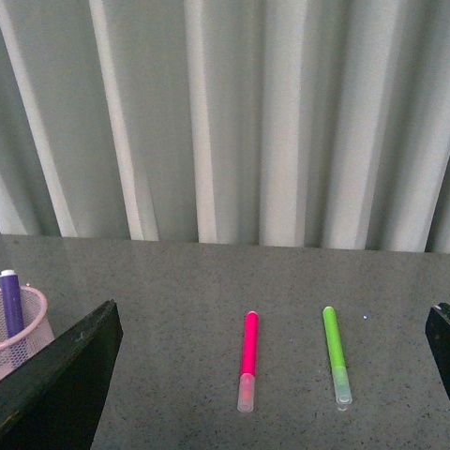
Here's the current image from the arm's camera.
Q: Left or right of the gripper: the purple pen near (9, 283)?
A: left
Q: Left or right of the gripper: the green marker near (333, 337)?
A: right
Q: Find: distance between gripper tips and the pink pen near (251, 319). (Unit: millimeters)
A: 378 millimeters
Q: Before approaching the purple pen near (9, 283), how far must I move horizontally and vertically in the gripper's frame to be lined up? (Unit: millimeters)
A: 222 millimeters left, 149 millimeters down
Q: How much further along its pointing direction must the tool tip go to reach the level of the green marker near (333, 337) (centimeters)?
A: 24.1 centimeters
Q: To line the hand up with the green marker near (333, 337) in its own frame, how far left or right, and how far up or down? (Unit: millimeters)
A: 105 millimeters right, 260 millimeters down
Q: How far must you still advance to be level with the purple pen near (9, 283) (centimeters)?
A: 20.0 centimeters
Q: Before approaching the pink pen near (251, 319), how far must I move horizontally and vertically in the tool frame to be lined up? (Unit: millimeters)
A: 10 millimeters right, 262 millimeters down
